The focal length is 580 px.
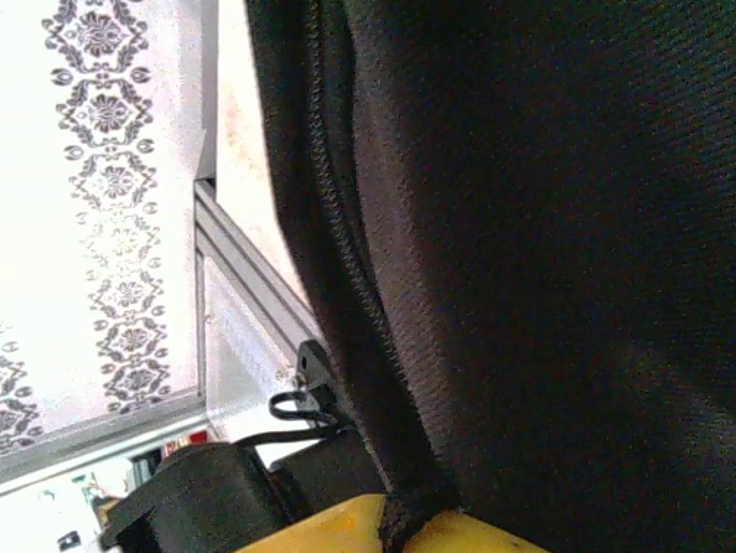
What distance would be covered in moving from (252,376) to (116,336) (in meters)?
0.164

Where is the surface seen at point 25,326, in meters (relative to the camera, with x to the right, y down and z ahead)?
(-0.310, 0.045, 0.527)

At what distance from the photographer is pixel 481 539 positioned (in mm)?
73

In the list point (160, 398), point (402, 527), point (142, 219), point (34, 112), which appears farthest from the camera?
point (160, 398)

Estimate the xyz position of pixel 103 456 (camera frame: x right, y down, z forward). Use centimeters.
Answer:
(-28.8, 19.6, 62.4)

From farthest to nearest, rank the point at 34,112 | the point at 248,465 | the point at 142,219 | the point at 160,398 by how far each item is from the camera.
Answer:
the point at 160,398
the point at 142,219
the point at 34,112
the point at 248,465

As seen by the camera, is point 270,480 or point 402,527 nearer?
point 402,527

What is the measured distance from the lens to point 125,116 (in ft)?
1.568

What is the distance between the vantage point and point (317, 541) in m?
0.073

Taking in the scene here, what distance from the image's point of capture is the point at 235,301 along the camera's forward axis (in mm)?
525

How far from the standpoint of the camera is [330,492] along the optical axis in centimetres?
31.4

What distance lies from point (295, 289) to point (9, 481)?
0.406 metres

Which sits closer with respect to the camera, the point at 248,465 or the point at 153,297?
the point at 248,465

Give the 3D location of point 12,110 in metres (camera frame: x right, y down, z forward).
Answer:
(-0.258, -0.120, 0.431)

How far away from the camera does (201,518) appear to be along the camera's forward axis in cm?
27.3

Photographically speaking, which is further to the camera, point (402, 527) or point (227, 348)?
point (227, 348)

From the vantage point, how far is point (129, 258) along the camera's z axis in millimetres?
552

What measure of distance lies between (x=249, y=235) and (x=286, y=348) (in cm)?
9.3

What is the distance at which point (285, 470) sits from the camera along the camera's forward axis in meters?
0.320

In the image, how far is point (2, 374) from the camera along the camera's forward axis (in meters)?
0.543

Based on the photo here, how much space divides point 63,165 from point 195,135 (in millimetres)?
109

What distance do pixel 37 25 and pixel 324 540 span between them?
0.455 metres

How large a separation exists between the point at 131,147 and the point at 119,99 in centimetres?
4.2
